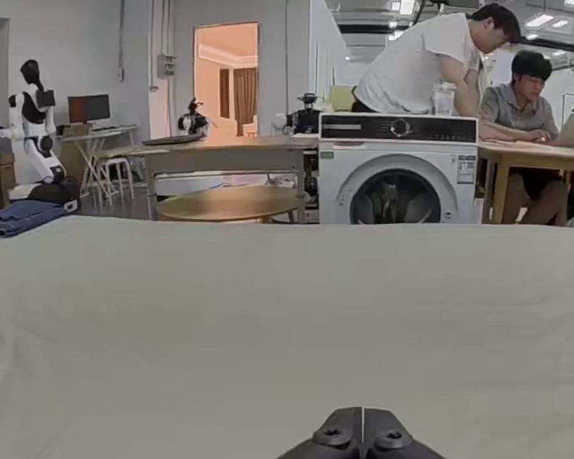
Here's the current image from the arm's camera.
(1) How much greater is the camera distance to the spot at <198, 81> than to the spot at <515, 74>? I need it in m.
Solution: 4.47 m
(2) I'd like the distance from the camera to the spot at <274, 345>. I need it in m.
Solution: 0.47 m
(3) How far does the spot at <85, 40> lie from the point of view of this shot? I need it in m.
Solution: 5.06 m
